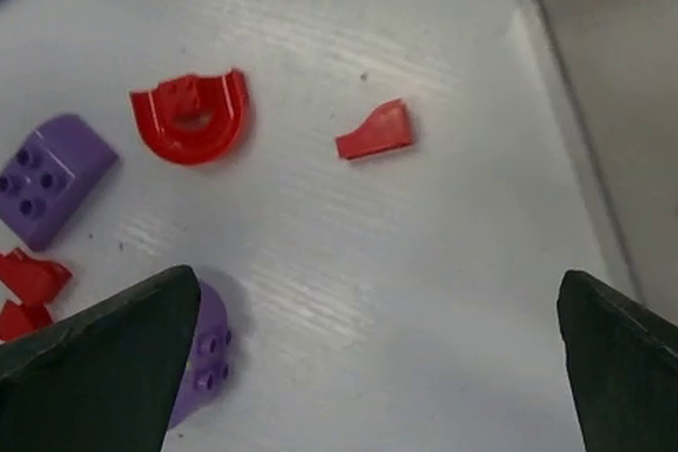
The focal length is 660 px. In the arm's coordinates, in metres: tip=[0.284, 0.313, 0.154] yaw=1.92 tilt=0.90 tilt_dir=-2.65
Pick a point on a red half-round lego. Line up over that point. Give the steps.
Red half-round lego: at (191, 117)
Spot straight below the gripper: (446, 250)
Offset right in the picture ~ -0.113 m
Offset up in the picture ~ 0.060 m
Picture right, in the arm's axes = (cos(yaw), sin(yaw)) = (cos(1.92), sin(1.92)) = (-0.342, 0.940)
Picture up, in the arm's axes = (-sin(yaw), cos(yaw)) = (-0.940, -0.342)
Move = offset right * picture right + offset up * picture up = -0.113 * (-0.342, 0.940) + 0.060 * (-0.940, -0.342) = (-0.018, -0.127) m
Goal = tip + move = (0.284, 0.313) + (-0.018, -0.127) = (0.266, 0.186) m
Length of the move = sqrt((-0.018)**2 + (-0.127)**2) = 0.128 m
Already lined up (within 0.02 m)? 0.128 >= 0.02, so no
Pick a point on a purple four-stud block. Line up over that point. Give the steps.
Purple four-stud block: at (58, 165)
Spot straight below the gripper: (446, 250)
Offset right in the picture ~ -0.173 m
Offset up in the picture ~ 0.039 m
Picture right, in the arm's axes = (cos(yaw), sin(yaw)) = (cos(1.92), sin(1.92)) = (-0.342, 0.940)
Picture up, in the arm's axes = (-sin(yaw), cos(yaw)) = (-0.940, -0.342)
Move = offset right * picture right + offset up * picture up = -0.173 * (-0.342, 0.940) + 0.039 * (-0.940, -0.342) = (0.023, -0.176) m
Goal = tip + move = (0.284, 0.313) + (0.023, -0.176) = (0.307, 0.137) m
Length of the move = sqrt(0.023**2 + (-0.176)**2) = 0.177 m
Already lined up (within 0.02 m)? 0.177 >= 0.02, so no
